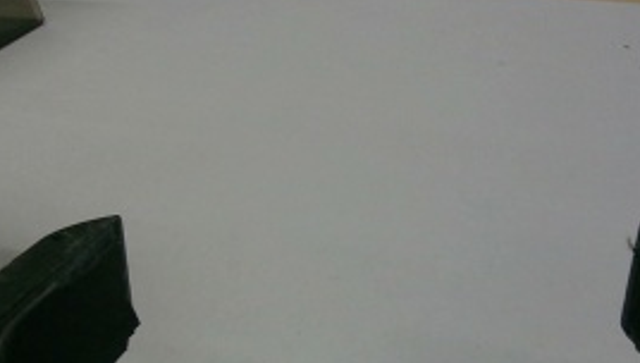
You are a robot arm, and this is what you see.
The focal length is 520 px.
depth reading for the spot at pixel (27, 149) = 294 millimetres
farther item, the spot at pixel (342, 132) vs the spot at pixel (528, 230) = the spot at pixel (342, 132)
sensor-to-spot at pixel (27, 32) distance = 431 millimetres
the spot at pixel (419, 84) z-depth = 321 millimetres
camera depth of the spot at pixel (488, 297) = 192 millimetres
